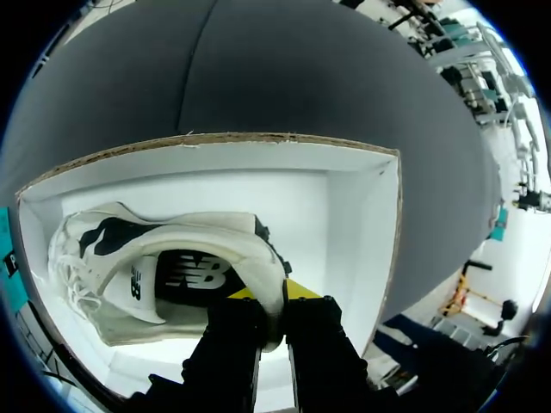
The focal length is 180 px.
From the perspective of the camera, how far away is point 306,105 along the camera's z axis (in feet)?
0.60

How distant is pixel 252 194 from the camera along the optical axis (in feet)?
0.57

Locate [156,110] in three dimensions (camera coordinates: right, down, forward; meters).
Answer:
(-0.131, -0.109, 0.144)

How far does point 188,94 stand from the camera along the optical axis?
150mm

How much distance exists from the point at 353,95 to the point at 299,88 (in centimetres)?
8.3

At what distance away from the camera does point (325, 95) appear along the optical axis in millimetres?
188

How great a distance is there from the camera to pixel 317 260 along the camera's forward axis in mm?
197

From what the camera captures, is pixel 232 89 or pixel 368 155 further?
pixel 232 89

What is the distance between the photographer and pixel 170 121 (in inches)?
5.92

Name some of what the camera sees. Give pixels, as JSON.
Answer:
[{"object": "shoe", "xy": [172, 258]}]

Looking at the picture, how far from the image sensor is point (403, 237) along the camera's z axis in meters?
0.25

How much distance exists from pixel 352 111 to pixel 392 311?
37.8 cm

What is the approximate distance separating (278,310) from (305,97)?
212 mm

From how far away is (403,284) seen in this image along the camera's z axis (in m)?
0.27

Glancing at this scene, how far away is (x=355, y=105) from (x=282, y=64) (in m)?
0.11

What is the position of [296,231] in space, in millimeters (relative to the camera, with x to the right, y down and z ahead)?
(21, 22, 190)

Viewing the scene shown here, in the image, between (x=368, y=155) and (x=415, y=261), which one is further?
(x=415, y=261)
